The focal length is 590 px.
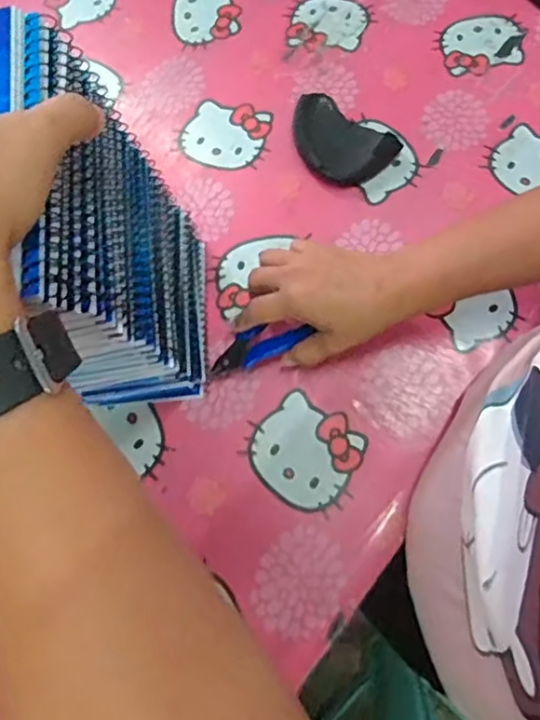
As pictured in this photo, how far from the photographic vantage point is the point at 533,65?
506mm

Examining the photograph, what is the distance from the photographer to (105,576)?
7.95 inches

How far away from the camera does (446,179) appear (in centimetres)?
50.0

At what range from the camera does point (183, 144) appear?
0.542m

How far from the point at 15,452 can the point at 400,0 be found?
566 millimetres

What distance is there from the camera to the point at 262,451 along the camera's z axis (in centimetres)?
49.2

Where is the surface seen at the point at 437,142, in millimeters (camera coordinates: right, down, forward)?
(157, -204, 508)

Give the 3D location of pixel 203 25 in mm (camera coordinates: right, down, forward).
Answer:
(-72, -349, 562)

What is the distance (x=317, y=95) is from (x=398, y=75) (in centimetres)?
8.7

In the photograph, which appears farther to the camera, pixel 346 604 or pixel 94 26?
pixel 94 26

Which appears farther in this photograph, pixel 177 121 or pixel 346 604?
pixel 177 121

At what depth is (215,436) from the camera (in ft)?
1.634

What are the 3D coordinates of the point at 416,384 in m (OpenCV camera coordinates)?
(0.119, 0.014, 0.478)

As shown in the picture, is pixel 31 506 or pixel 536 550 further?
pixel 536 550

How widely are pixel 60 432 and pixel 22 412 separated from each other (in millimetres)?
12

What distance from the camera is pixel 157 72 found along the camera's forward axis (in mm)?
559

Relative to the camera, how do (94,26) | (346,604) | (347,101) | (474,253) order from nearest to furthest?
(474,253), (346,604), (347,101), (94,26)

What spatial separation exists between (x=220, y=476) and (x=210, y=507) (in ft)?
0.070

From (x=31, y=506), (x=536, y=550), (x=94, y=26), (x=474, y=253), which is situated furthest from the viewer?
(x=94, y=26)

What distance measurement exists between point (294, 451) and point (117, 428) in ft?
0.458

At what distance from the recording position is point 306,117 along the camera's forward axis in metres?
0.503

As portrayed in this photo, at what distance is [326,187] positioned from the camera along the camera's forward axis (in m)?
0.517

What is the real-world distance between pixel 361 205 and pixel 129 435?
0.266m
